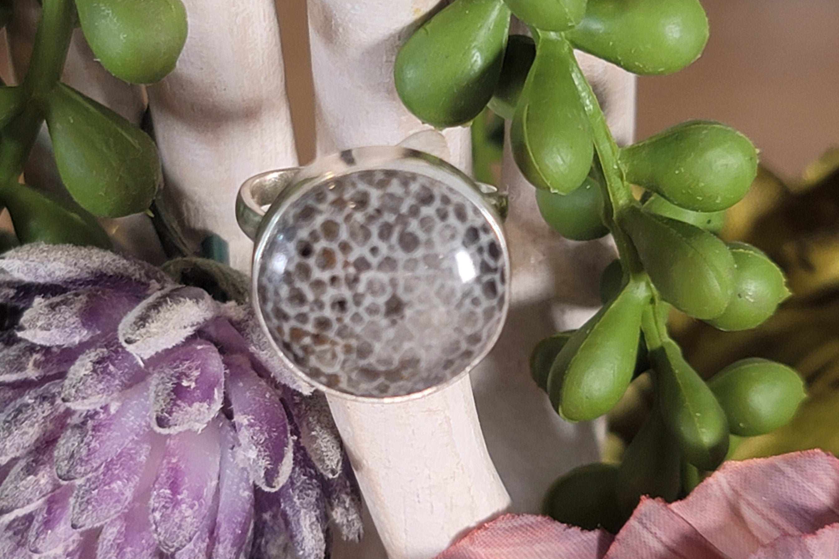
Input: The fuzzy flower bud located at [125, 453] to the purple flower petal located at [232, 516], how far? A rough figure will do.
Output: 1 cm
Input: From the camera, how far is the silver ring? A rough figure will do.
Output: 11 cm
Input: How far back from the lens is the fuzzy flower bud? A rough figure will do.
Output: 13 cm
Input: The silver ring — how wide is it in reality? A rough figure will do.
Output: 2 cm
